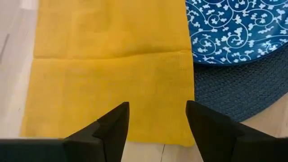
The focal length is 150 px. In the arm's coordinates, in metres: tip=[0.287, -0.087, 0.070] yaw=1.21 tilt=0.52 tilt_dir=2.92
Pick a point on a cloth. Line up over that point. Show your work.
Cloth: at (112, 68)
Where the gripper would land: (158, 107)
Offset right in the image ≈ -0.060 m
Offset up in the image ≈ 0.050 m
Image right, in the arm's axes = (cos(yaw), sin(yaw)) = (cos(1.21), sin(1.21)) = (0.353, 0.936)
Image up, in the arm's axes = (-sin(yaw), cos(yaw)) = (-0.936, 0.353)
Move = offset right × image right + offset up × image up = -0.060 × (0.353, 0.936) + 0.050 × (-0.936, 0.353) = (-0.068, -0.039) m
Target = tip + move = (0.287, -0.087) + (-0.068, -0.039) = (0.219, -0.126) m
Distance to move = √((-0.068)² + (-0.039)²) = 0.078 m
Lined up already (within 0.02 m)? 0.078 ≥ 0.02, so no
